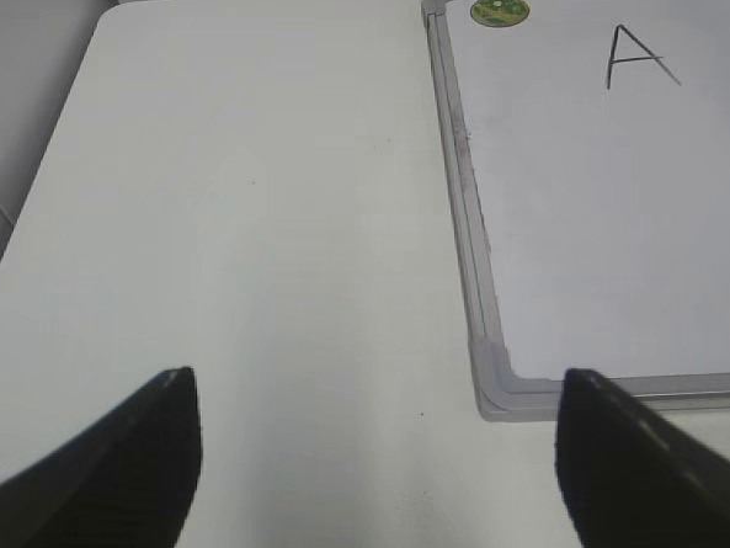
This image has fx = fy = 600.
> Is the spot at pixel [284, 469] nearer the camera than the white table at [233, 224], or is it the reverse?
The spot at pixel [284, 469].
> How far away does the spot at pixel [220, 423] sit from the point where this was shot? Use mm.
Approx. 363 mm.
> Please tell me the depth of the spot at pixel [324, 451] as seen from the camera. Use mm.
Approx. 349 mm.
